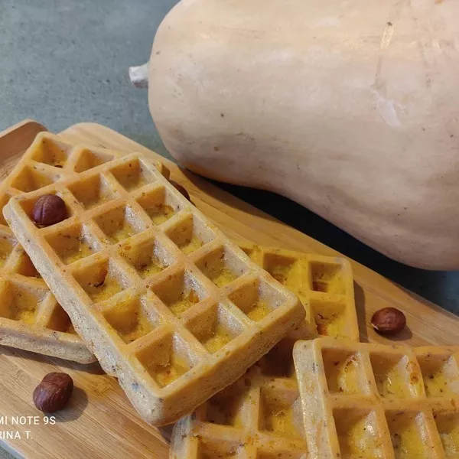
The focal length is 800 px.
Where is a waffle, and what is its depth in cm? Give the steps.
Location: (153, 287)
Edges: (47, 186), (245, 369)
Size in pixels = sqrt((245 - 47)^2 + (369 - 186)^2) = 270 px
True size: about 13.3 cm
Distance = focal length * true size / size in pixels = 800 * 13.3 / 270 = 39.4 cm
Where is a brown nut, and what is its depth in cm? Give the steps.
Location: (53, 392)
Edges: (38, 408), (68, 375)
Size in pixels = sqrt((68 - 38)^2 + (408 - 375)^2) = 45 px
True size: about 2.2 cm
Distance = focal length * true size / size in pixels = 800 * 2.2 / 45 = 39.1 cm
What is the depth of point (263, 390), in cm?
38.1
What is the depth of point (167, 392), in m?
0.350
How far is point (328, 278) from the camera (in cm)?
44.6
